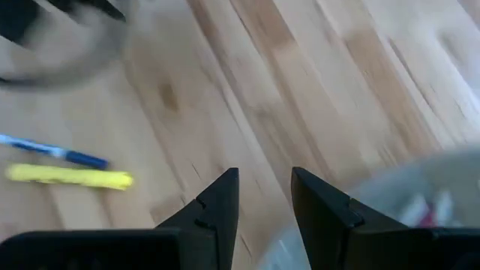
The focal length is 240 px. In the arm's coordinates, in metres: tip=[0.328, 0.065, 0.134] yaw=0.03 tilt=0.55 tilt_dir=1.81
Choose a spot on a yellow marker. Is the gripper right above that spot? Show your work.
Yellow marker: pixel (71, 177)
Going straight down, the gripper lands at: (272, 179)
Offset right in the picture ≈ -0.208 m
Offset up in the picture ≈ 0.000 m
Picture right, in the arm's axes = (cos(yaw), sin(yaw)) = (cos(0.03), sin(0.03)) = (1.000, 0.030)
Picture up, in the arm's axes = (-sin(yaw), cos(yaw)) = (-0.030, 1.000)
Move = offset right × picture right + offset up × picture up = -0.208 × (1.000, 0.030) + 0.000 × (-0.030, 1.000) = (-0.208, -0.006) m
New position = tip + move = (0.328, 0.065) + (-0.208, -0.006) = (0.120, 0.059) m
Distance to move = √((-0.208)² + (-0.006)²) = 0.208 m
Lined up (within 0.02 m)? 0.208 ≥ 0.02, so no
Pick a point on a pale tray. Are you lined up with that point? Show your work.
Pale tray: pixel (420, 202)
Going straight down, the gripper lands at: (272, 179)
Offset right in the picture ≈ 0.140 m
Offset up in the picture ≈ -0.022 m
Picture right, in the arm's axes = (cos(yaw), sin(yaw)) = (cos(0.03), sin(0.03)) = (1.000, 0.030)
Picture up, in the arm's axes = (-sin(yaw), cos(yaw)) = (-0.030, 1.000)
Move = offset right × picture right + offset up × picture up = 0.140 × (1.000, 0.030) + (-0.022) × (-0.030, 1.000) = (0.141, -0.018) m
New position = tip + move = (0.328, 0.065) + (0.141, -0.018) = (0.469, 0.047) m
Distance to move = √(0.141² + (-0.018)²) = 0.142 m
Lined up (within 0.02 m)? 0.142 ≥ 0.02, so no
